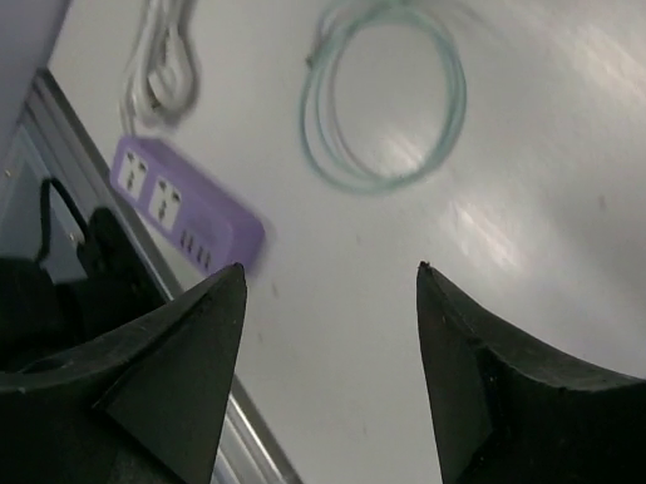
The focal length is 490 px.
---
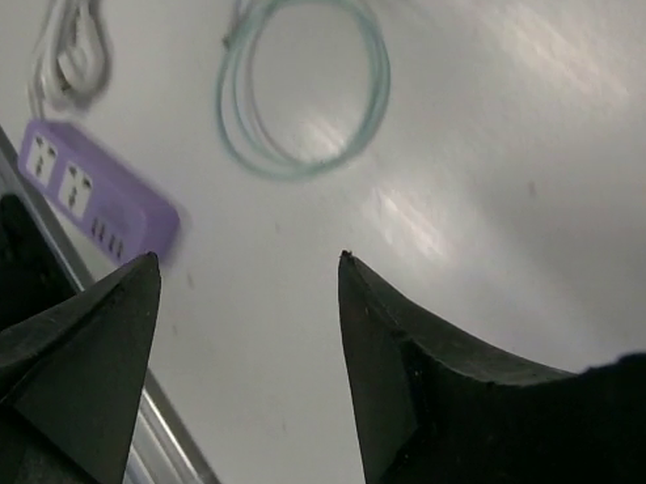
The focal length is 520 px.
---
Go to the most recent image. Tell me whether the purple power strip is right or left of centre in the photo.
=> Left.
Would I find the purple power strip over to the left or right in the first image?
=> Left.
